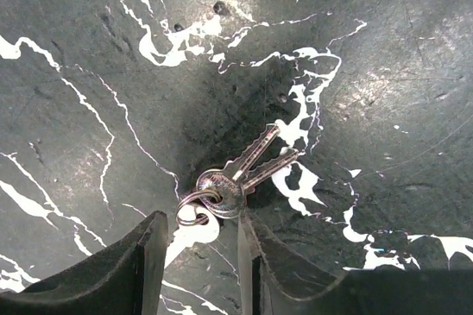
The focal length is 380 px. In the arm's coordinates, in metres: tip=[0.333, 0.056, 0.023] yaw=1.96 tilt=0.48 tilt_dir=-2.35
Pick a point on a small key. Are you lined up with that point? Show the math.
Small key: at (233, 180)
Spot straight below the gripper: (205, 208)
Gap right in the image ≈ 0.012 m
Gap up in the image ≈ 0.014 m
Image right, in the arm's axes = (cos(yaw), sin(yaw)) = (cos(1.96), sin(1.96)) = (-0.379, 0.925)
Image up, in the arm's axes = (-sin(yaw), cos(yaw)) = (-0.925, -0.379)
Move = gap right * image right + gap up * image up = 0.012 * (-0.379, 0.925) + 0.014 * (-0.925, -0.379) = (-0.017, 0.006) m
New position = tip + move = (0.333, 0.056) + (-0.017, 0.006) = (0.316, 0.062) m
Length of the move = sqrt((-0.017)^2 + 0.006^2) = 0.018 m
Lined up (within 0.02 m)? 0.018 < 0.02, so yes
